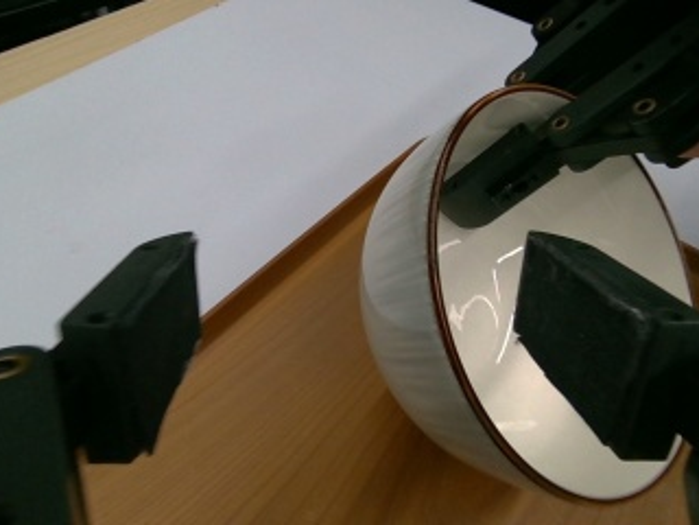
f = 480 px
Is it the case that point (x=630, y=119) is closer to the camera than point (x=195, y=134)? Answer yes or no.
yes
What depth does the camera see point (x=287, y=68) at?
14.0 in
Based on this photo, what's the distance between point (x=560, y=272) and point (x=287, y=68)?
12.4 in
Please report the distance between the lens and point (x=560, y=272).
3.6 in
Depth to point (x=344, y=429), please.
7.6 in
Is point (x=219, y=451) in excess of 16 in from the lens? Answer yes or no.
no
